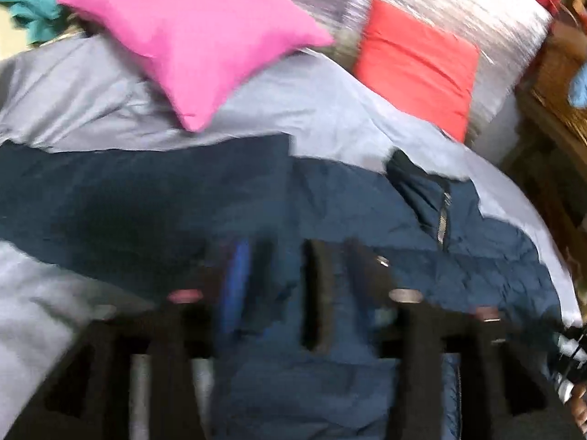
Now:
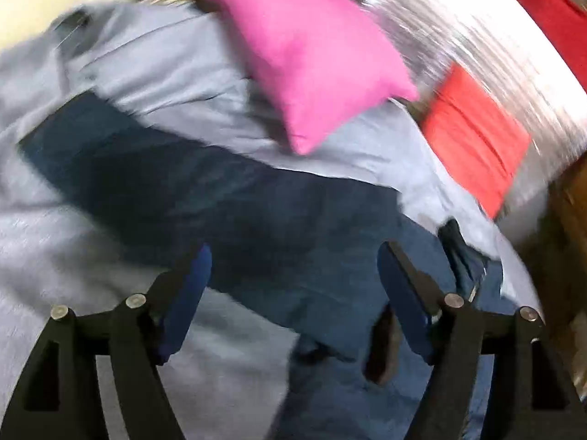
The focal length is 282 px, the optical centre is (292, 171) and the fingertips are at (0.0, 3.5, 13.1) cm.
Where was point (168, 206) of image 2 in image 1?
[65, 215]
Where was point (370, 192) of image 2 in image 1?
[250, 144]
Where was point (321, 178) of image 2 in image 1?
[206, 146]
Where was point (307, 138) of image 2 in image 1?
[197, 114]
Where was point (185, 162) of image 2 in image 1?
[79, 171]
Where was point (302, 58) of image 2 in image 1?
[172, 41]
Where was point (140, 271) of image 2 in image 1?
[58, 281]
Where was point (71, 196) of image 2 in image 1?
[3, 233]
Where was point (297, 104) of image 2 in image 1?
[178, 85]
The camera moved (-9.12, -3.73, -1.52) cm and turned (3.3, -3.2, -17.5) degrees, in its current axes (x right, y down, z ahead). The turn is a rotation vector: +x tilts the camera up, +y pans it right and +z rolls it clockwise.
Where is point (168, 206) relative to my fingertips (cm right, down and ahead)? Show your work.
In image 1: (65, 215)
Lens distortion: too large to triangulate
Estimated depth ~ 20.7 cm
Right of the camera ~ -9.8 cm
Down from the camera ~ 2.8 cm
Offset = (right, down, depth) - fingertips = (-9.8, 2.8, 20.7) - (0.0, 3.5, 13.1) = (-9.8, -0.7, 7.6) cm
Between the fingers? no
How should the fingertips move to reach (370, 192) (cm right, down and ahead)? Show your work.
In image 1: (250, 144)
Lens distortion: small
With the camera's turn undone = (250, 144) rotated by (-3.3, 3.2, 17.5) degrees = (273, 151)
Shift in x = 273 - 370 = -97 px
Pixels from centre = 273 - 292 = -19 px
Depth = (focal length * move right - pixels from centre * move ahead) / shift = (282 * (-9.12) - (-19) * (-1.52)) / (-97) = (-2571.84 - 28.88) / (-97) = -2600.72 / (-97) = 26.8 cm
Right of the camera ~ 7.7 cm
Down from the camera ~ 2.1 cm
Offset = (right, down, depth) - fingertips = (7.7, 2.1, 26.8) - (0.0, 3.5, 13.1) = (7.7, -1.4, 13.7) cm
Between the fingers? no
